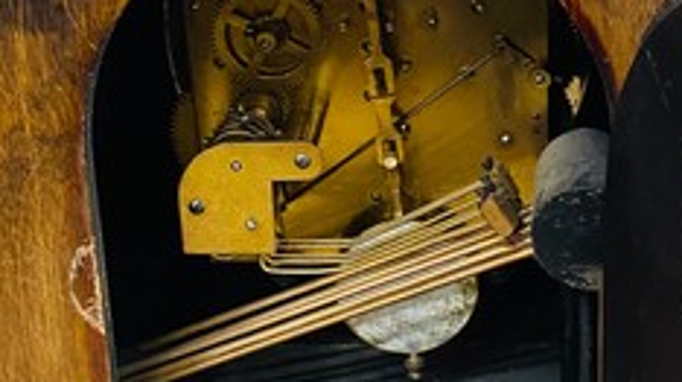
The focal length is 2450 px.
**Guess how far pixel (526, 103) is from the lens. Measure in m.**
0.762 metres.

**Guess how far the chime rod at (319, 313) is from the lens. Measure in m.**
0.722 metres.

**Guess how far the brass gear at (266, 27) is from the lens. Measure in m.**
0.756 metres.

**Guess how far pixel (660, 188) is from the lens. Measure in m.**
0.609 metres.

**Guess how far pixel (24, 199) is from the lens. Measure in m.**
0.670 metres.

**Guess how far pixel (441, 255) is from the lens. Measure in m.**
0.708 metres.

